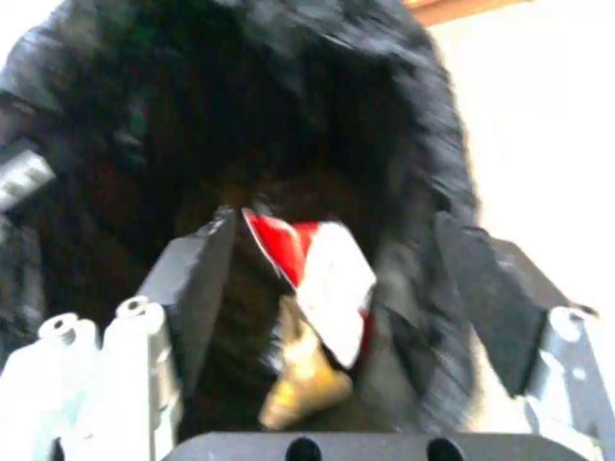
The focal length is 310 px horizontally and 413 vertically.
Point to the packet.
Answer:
(320,276)

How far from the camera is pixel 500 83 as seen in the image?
24.94 inches

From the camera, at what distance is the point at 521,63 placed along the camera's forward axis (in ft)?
2.107

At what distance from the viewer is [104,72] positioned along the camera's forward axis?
0.642 ft

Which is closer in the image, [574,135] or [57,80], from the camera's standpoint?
[57,80]

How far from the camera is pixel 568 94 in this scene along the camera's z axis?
0.537 metres

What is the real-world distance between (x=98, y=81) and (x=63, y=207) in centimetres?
6.3

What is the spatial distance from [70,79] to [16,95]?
0.086ft

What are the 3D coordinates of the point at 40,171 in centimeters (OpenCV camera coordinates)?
(-14.7, -2.4, 16.9)

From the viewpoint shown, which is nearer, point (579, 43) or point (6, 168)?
point (6, 168)

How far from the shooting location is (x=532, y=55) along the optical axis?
641mm

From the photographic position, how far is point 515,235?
43.1 centimetres

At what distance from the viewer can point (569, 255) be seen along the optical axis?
0.384 m

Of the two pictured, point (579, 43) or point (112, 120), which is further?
point (579, 43)

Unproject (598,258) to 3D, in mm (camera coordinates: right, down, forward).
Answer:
(345, 25, 369)

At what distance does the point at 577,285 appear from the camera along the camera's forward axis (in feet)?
1.189

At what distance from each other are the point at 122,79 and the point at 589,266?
1.632ft

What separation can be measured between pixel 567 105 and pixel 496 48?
24.2 cm
